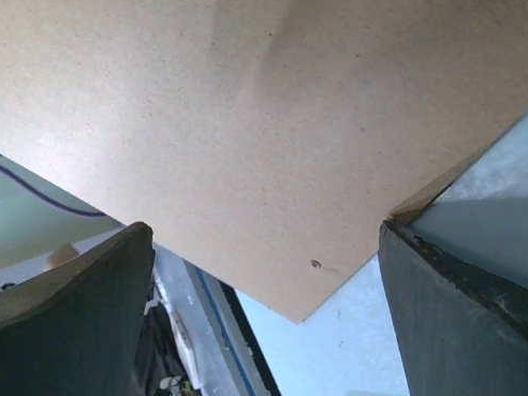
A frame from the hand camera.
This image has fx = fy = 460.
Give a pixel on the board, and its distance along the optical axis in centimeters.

[185, 76], 14.0 cm

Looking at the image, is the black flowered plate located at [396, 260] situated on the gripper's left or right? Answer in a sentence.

I don't see the black flowered plate anywhere in the frame.

